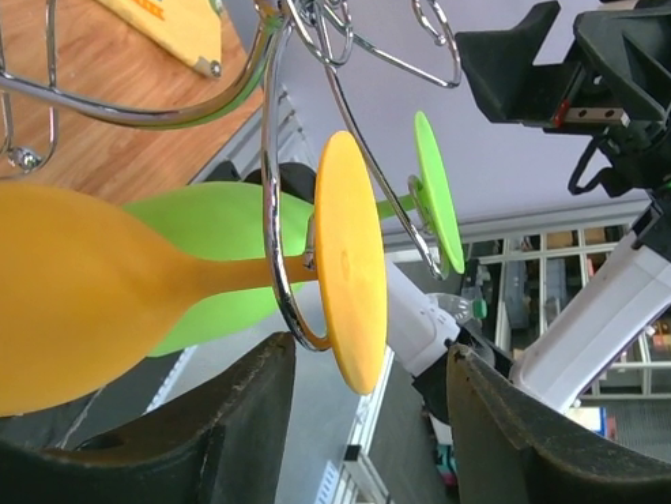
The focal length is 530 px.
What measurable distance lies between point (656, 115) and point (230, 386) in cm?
30.2

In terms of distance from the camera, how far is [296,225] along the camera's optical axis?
24.9cm

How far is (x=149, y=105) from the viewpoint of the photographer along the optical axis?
0.57 m

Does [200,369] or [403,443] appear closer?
[200,369]

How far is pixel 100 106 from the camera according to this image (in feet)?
0.82

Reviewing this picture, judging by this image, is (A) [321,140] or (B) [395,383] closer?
(A) [321,140]

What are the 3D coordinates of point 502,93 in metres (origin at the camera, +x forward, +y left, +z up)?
(0.385, -0.122, 0.115)

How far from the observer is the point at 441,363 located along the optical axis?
48.9cm

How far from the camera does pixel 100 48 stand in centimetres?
51.8

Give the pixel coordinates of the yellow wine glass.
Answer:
(64, 304)

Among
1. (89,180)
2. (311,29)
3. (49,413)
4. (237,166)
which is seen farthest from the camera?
(237,166)

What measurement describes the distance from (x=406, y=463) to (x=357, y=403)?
8.518 feet

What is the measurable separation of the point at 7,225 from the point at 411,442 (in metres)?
3.49

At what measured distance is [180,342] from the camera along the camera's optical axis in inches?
10.21

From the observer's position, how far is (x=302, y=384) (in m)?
0.76

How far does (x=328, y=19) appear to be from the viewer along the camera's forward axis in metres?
0.20

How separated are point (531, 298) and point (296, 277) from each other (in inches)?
194.43

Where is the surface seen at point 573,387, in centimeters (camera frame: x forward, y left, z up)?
(46.6, -21.8, -12.4)
